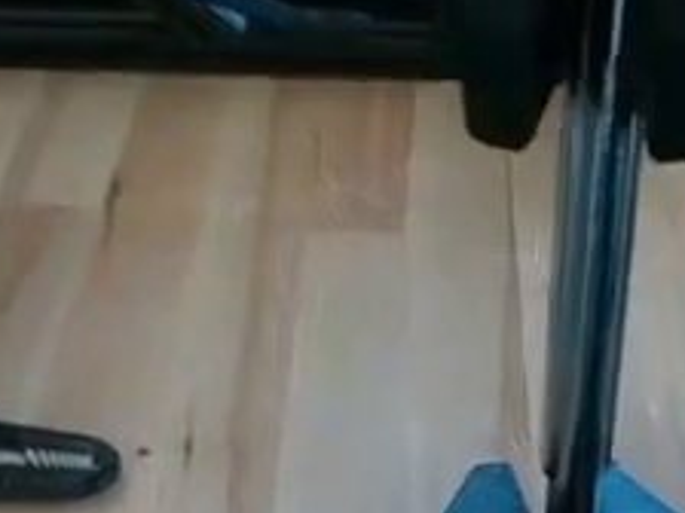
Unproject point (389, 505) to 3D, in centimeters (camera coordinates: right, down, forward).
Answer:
(1.6, 8.2, 32.3)

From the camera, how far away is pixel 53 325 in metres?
0.39

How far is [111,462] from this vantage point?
0.33 meters

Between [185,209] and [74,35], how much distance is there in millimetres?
125

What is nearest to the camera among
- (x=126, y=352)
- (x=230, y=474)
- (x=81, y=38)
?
(x=230, y=474)

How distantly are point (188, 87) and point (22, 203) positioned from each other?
10.2cm

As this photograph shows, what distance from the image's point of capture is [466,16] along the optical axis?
61 mm

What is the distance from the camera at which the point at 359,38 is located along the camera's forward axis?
0.49 m

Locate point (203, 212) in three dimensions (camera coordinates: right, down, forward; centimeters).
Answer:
(-5.7, -1.8, 42.9)

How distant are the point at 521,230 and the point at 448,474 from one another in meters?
0.13

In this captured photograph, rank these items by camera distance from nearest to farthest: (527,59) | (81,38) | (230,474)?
(527,59) → (230,474) → (81,38)

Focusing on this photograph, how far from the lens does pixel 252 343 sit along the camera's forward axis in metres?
0.38

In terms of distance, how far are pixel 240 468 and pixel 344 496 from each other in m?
0.04

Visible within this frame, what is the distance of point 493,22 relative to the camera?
2.38 inches

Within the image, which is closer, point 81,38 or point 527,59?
point 527,59

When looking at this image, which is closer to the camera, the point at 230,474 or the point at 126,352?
the point at 230,474

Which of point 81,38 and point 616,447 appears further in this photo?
point 81,38

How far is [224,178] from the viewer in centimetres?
44.4

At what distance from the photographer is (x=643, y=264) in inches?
15.71

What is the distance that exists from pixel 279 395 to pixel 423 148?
0.15m

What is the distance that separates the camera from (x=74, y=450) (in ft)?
1.09

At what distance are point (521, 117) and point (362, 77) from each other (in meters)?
0.44

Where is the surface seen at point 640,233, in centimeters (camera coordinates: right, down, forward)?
(12.7, -1.0, 41.1)
